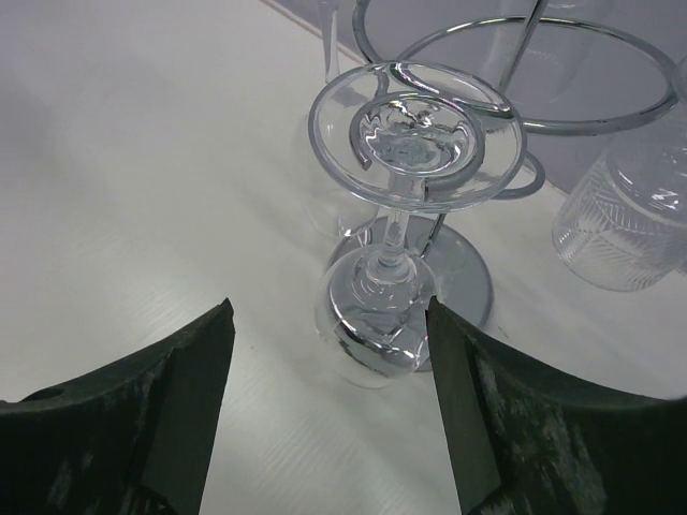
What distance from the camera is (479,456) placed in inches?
3.69

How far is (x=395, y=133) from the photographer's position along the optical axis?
0.144 metres

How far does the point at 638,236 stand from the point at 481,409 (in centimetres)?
16.8

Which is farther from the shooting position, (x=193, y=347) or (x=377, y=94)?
(x=377, y=94)

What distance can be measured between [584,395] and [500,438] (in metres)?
0.018

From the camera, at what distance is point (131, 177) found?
42.3 cm

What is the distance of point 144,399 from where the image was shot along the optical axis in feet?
0.279

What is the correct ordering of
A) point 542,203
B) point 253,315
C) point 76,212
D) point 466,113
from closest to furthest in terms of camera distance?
point 466,113 → point 253,315 → point 76,212 → point 542,203

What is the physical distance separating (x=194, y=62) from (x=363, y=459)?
1.637 feet

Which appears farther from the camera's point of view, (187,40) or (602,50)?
(187,40)

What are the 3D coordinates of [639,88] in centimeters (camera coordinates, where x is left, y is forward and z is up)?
(-25.1, 35.7, 14.7)

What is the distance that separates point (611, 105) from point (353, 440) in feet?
1.207

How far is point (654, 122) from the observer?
0.178 metres

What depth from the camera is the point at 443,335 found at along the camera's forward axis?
126 millimetres

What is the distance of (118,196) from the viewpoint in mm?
409

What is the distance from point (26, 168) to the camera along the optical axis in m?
0.419

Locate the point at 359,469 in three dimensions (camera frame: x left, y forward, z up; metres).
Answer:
(-0.009, 0.296, -0.148)
